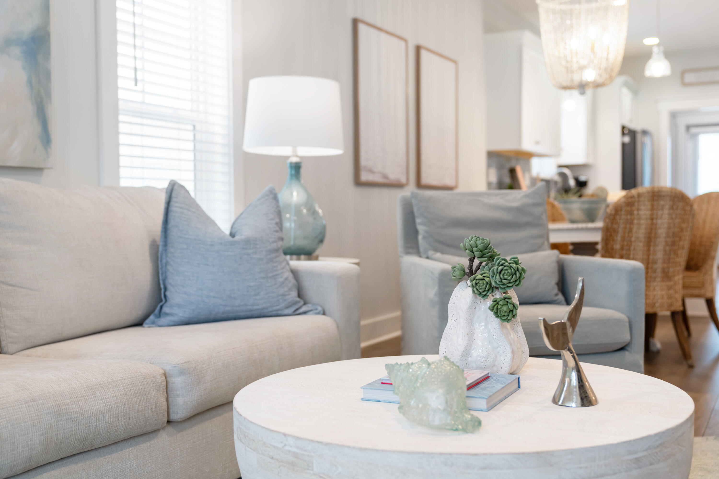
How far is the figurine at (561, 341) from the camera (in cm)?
177.6
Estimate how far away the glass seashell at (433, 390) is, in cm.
165.5
